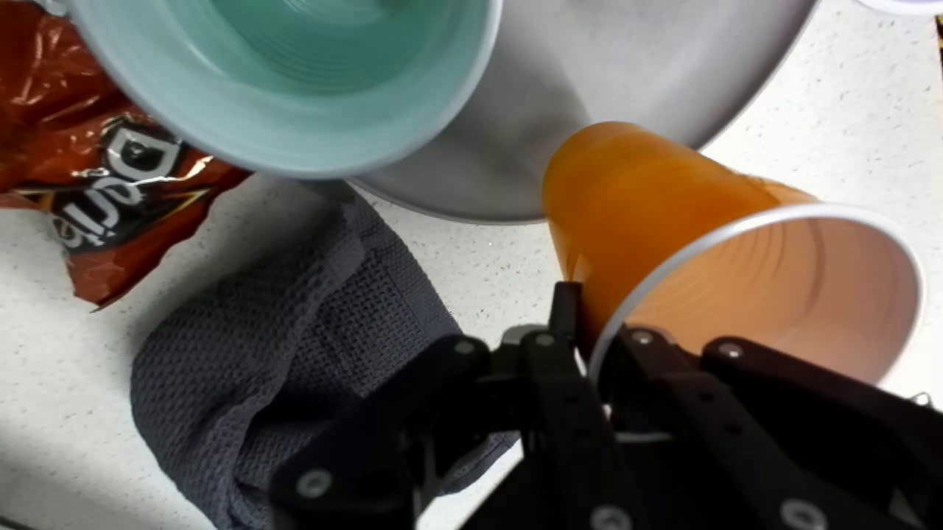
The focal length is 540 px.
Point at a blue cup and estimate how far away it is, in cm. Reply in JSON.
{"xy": [309, 87], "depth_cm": 16.9}
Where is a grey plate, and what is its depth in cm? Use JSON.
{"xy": [656, 63], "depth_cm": 25.6}
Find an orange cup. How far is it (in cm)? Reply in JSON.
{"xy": [816, 252], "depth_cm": 17.2}
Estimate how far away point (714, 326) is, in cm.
19.9
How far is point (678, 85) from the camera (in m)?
0.262
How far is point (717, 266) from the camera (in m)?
0.201
